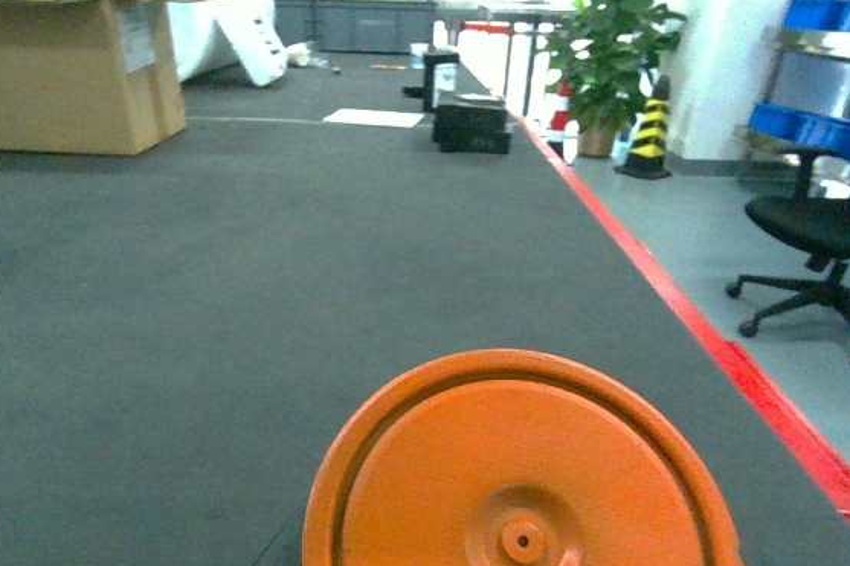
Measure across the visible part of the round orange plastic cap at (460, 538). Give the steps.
True span ≈ 4.7 cm
Edge pixels: (304, 538), (736, 538)
Span in the image = 736 - 304 = 432 px
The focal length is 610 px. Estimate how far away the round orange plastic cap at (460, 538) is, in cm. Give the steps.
Depth = focal length × true span / span in the image = 610 × 4.7 / 432 = 6.6 cm
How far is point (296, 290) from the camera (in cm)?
65.6
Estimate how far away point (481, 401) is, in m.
0.069
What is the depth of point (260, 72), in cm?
179.9
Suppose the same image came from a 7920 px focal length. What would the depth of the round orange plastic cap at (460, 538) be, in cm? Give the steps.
Depth = focal length × true span / span in the image = 7920 × 4.7 / 432 = 86.2 cm
